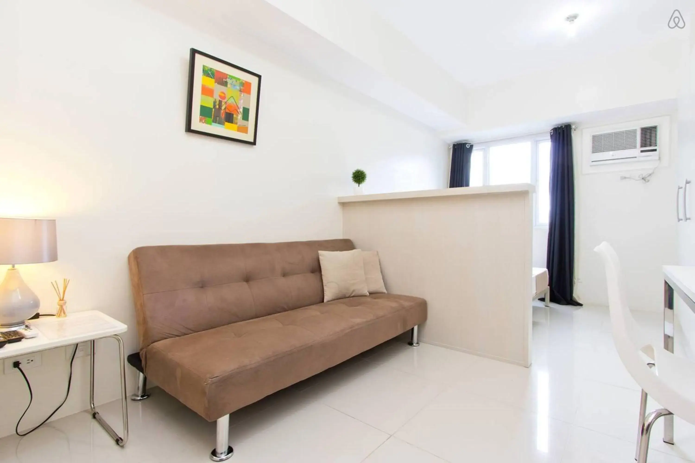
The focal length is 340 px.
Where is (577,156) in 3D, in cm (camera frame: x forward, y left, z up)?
(438, -292, 95)

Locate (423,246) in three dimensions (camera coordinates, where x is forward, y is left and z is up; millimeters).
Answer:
(2820, -621, -126)

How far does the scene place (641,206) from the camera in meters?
3.99

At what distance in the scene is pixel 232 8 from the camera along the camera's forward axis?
2.22 m

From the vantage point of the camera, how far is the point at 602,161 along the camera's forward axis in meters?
4.19

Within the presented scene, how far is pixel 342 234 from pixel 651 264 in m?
3.57

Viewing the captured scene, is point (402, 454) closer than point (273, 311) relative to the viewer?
Yes

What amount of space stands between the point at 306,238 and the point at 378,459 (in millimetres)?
1906

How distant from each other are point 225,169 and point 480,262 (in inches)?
77.1

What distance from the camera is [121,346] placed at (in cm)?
142

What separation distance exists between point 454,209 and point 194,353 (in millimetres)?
2003

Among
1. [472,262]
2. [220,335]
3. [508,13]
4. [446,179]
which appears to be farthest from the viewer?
[446,179]

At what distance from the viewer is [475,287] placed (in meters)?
2.57

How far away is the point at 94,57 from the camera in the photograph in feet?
5.94

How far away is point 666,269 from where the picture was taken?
4.91 feet

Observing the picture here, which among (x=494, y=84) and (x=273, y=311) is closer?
(x=273, y=311)

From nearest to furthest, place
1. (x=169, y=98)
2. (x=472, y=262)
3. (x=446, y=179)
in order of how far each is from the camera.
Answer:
(x=169, y=98)
(x=472, y=262)
(x=446, y=179)

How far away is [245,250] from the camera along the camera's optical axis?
90.8 inches

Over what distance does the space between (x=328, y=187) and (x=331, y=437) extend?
218 cm

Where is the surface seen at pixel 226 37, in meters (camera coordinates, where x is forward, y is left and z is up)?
(2.40, 0.84, 1.35)

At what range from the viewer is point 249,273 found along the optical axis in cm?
226

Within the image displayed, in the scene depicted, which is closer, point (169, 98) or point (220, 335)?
point (220, 335)

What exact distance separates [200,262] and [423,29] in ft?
9.69
